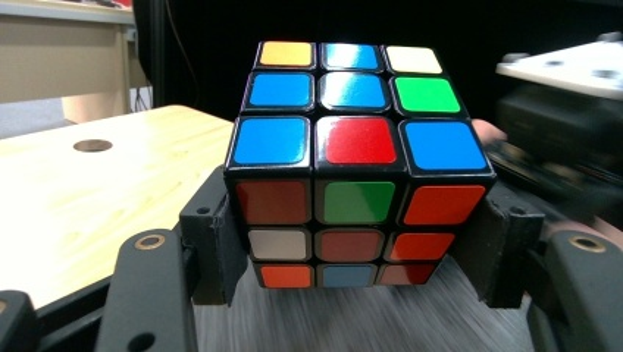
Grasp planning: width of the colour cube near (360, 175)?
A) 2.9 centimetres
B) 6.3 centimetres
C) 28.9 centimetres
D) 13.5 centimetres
B)
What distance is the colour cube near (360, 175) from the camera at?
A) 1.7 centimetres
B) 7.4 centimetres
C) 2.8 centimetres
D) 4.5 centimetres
B)
